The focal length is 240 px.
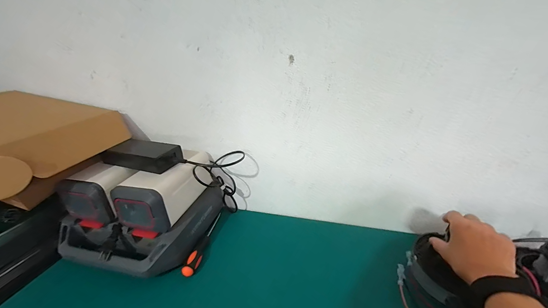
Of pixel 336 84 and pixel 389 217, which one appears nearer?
pixel 336 84

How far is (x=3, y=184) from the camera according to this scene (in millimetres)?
384

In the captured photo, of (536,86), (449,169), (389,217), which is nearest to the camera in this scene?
(536,86)

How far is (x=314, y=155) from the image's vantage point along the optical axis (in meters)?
0.512

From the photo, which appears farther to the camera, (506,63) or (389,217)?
(389,217)

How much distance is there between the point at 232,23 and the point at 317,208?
17.47 inches

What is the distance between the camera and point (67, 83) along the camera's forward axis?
3.393 ft

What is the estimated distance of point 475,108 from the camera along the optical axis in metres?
0.404

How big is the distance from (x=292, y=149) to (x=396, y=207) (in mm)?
256

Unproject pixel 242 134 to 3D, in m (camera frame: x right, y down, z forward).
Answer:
(-0.073, -0.047, 0.556)

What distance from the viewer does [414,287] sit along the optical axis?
392 mm

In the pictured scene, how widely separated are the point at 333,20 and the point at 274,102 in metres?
0.183

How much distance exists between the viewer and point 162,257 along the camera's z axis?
0.435 m

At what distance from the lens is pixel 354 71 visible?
0.436m

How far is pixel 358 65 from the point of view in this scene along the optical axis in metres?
0.431

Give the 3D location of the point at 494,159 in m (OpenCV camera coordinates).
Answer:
(0.399, 0.009, 0.428)

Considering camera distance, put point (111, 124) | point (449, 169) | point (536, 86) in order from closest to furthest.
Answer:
point (536, 86) < point (449, 169) < point (111, 124)

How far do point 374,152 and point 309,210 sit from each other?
21.1cm

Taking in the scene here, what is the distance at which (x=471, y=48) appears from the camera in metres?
0.374

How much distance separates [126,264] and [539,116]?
2.453 ft

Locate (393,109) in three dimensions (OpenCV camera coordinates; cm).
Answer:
(22.1, -8.3, 43.8)

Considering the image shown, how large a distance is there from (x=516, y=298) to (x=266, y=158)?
43.4 centimetres

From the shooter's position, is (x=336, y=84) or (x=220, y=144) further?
(x=220, y=144)
